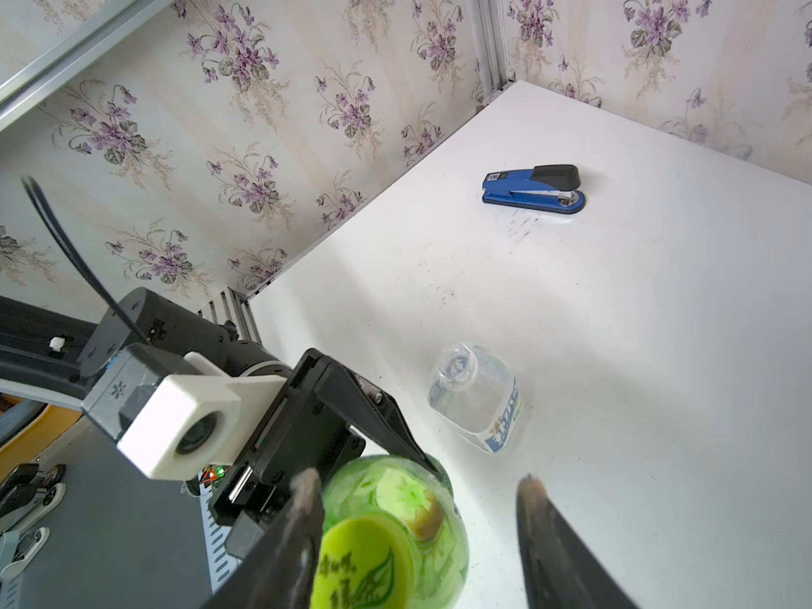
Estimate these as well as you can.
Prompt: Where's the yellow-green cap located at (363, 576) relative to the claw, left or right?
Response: left

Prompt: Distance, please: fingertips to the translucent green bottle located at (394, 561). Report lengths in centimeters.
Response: 1.8 centimeters

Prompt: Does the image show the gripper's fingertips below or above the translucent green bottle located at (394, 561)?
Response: above

